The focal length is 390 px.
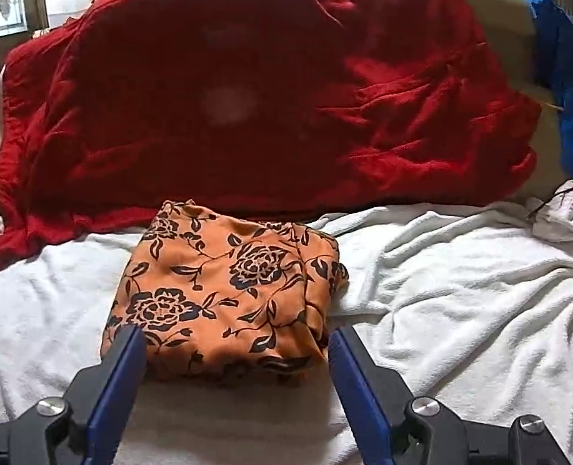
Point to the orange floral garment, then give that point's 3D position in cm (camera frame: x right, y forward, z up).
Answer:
(227, 296), at (-5.9, 38.4, -6.5)

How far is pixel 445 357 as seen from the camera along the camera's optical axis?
372 millimetres

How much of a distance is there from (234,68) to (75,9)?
4275 mm

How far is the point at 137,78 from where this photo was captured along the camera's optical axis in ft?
2.258

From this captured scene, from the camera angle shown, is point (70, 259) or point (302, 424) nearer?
point (302, 424)

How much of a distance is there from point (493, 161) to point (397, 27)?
13.06 inches

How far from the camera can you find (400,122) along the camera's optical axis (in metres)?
0.663

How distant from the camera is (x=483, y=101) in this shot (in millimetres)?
617

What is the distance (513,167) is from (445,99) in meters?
0.178

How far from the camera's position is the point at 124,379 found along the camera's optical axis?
0.102 metres

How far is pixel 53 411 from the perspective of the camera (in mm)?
75

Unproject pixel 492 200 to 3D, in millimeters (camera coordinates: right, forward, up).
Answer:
(392, 651, 59)

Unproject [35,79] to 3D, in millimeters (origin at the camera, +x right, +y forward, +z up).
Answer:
(-603, 737, 380)

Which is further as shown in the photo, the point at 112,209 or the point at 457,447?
the point at 112,209

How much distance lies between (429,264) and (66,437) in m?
0.505

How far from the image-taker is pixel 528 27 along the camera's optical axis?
69.8 centimetres

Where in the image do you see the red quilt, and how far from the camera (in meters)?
(259, 102), 0.699 meters

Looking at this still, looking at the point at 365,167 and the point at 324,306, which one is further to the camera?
the point at 365,167

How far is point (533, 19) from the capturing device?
68.6cm
